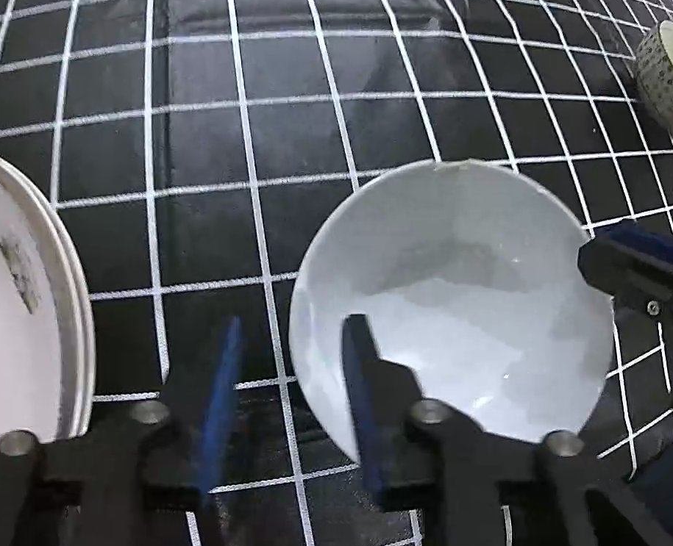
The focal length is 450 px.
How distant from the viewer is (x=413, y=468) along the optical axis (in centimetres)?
7.3

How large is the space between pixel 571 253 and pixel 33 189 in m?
0.207

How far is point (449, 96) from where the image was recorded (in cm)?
25.1

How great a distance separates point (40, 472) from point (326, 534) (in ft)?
0.529

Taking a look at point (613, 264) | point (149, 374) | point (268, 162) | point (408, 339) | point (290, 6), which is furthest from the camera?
point (290, 6)

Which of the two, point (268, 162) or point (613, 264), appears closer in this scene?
point (613, 264)

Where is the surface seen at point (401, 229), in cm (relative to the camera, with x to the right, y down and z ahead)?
(2.1, -1.4, 14.5)

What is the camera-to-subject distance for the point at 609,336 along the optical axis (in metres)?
0.131

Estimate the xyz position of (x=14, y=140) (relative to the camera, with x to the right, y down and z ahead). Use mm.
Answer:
(-171, -65, 187)

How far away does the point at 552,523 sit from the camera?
5.7 centimetres

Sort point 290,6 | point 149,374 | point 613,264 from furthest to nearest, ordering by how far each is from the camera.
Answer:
point 290,6
point 149,374
point 613,264

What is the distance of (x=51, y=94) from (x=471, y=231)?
0.223m

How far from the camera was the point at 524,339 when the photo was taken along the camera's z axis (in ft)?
0.490

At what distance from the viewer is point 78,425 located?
5.36 inches

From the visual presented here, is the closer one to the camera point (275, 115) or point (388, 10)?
point (275, 115)

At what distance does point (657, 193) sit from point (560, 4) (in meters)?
0.180

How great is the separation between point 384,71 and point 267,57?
69mm

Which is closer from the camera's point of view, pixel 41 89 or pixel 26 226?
pixel 26 226

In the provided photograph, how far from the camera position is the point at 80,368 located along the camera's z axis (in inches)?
5.51

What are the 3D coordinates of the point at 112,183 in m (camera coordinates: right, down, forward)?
(-0.109, -0.042, 0.197)

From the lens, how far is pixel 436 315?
0.508 feet

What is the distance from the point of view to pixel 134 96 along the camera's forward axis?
0.207 m

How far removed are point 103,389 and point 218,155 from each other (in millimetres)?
126
